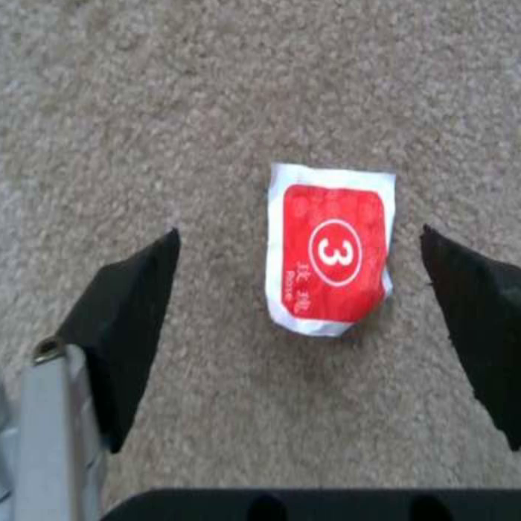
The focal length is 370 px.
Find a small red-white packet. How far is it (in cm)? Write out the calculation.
Position in the image: (331, 216)
Edges: (268, 248), (387, 253)
Span in the image = √((387 − 268)² + (253 − 248)²) = 119 px
True span ≈ 4.4 cm
Depth = focal length × true span ÷ span in the image = 370 × 4.4 ÷ 119 = 13.7 cm
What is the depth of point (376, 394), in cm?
14.4
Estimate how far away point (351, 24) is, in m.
0.142
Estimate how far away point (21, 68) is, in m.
0.134
